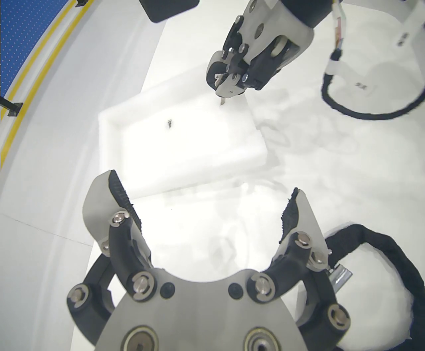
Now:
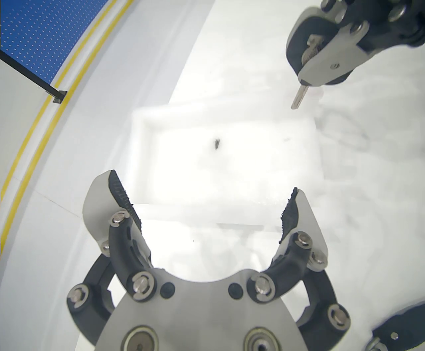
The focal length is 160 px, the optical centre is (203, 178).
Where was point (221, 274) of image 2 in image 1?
[195, 229]
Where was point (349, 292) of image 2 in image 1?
hidden
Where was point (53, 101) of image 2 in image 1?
[8, 114]
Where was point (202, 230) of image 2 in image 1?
[176, 200]
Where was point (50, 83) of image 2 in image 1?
[4, 96]
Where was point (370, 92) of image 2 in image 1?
[290, 83]
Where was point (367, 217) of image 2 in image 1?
[293, 171]
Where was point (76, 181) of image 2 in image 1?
[42, 196]
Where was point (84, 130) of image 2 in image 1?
[45, 141]
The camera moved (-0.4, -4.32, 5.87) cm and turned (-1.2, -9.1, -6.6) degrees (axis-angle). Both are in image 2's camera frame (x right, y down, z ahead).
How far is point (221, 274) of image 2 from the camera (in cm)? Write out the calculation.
Match in image 1: (195, 229)
Lens distortion: small
With the camera's turn undone = (195, 229) rotated by (1.2, 9.1, 6.6) degrees = (215, 226)
Parallax in y = 226 - 274 = -48 px
Pixels from centre = 226 - 178 = 48 px
Depth = (focal length · move down - pixels from centre · move ahead) / parallax = (160 · (-4.32) - 48 · 5.87) / (-48) = (-691.2 - 281.76) / (-48) = -972.96 / (-48) = 20.3 cm
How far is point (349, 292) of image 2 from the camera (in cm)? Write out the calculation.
Match in image 1: hidden, so can't triangulate
Estimated depth ≈ 16.1 cm
